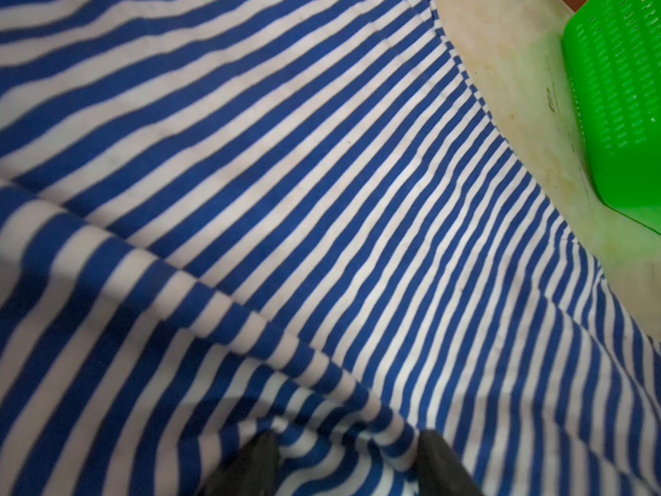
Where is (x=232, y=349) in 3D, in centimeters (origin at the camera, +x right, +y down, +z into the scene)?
(-2.6, 2.5, 9.0)

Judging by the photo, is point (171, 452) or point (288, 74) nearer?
point (171, 452)

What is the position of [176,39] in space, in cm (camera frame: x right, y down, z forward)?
(-4.8, -6.1, 10.8)

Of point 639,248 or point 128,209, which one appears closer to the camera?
point 128,209

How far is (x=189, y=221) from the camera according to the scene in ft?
0.32

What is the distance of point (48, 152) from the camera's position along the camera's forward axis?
8.2cm

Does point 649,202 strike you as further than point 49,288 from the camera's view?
Yes

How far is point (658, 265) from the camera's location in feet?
1.25

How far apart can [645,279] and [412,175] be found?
0.36 m

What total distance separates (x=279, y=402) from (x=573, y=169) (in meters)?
0.32

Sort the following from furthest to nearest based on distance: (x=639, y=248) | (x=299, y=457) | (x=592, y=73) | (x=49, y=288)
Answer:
1. (x=639, y=248)
2. (x=592, y=73)
3. (x=299, y=457)
4. (x=49, y=288)

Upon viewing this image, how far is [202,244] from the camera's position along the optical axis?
9.8 cm

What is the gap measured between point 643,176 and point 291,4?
309 millimetres

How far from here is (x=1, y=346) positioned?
0.07 metres

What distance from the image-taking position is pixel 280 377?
96 millimetres

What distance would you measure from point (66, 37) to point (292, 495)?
0.426 feet

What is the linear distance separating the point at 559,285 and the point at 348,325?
15.0cm

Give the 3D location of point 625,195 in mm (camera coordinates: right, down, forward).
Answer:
(263, -44, 289)

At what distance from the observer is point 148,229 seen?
0.09m

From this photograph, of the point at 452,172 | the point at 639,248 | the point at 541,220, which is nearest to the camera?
the point at 452,172

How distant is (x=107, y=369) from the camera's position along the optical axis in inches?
3.15

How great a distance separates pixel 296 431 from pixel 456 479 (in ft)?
0.15

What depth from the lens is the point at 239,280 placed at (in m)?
0.10
